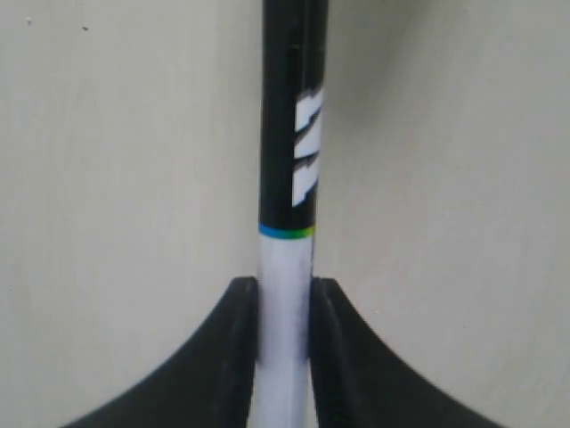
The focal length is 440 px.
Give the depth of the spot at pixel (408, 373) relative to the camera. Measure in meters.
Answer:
~0.075 m
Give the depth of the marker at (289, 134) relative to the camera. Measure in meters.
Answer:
~0.095 m
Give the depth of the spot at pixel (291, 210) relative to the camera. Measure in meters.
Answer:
~0.099 m
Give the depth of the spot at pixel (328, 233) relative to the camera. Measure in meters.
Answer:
~0.179 m
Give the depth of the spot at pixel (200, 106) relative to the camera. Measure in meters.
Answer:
~0.178 m
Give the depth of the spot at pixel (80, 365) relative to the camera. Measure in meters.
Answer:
~0.265 m
